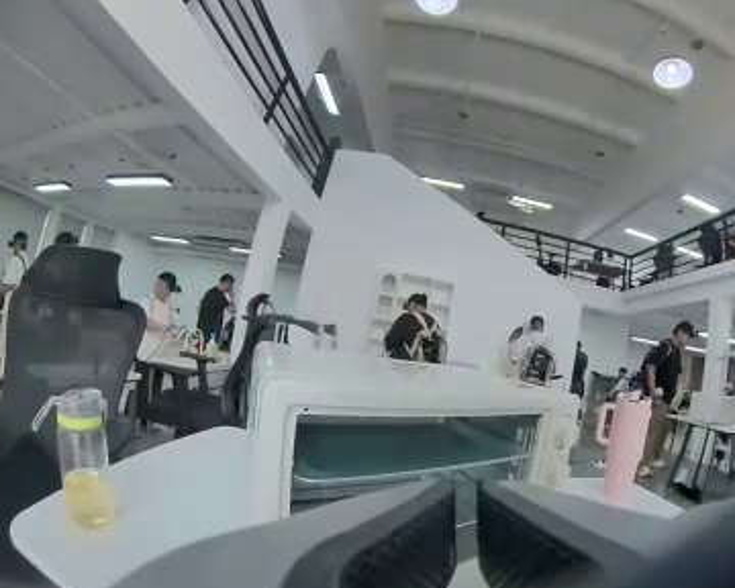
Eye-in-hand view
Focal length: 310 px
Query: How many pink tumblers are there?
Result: There is one pink tumbler.
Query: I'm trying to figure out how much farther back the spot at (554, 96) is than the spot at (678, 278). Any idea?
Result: 1.21 m.
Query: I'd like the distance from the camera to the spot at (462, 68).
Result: 4.74 m.
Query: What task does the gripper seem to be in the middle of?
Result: Possibly reaching toward the toaster oven
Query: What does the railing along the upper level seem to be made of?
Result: Black metal
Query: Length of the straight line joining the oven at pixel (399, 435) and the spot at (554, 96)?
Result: 6.42 m.
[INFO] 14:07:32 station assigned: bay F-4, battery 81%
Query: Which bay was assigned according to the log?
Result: F-4
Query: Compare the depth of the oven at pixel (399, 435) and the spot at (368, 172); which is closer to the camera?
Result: The oven at pixel (399, 435).
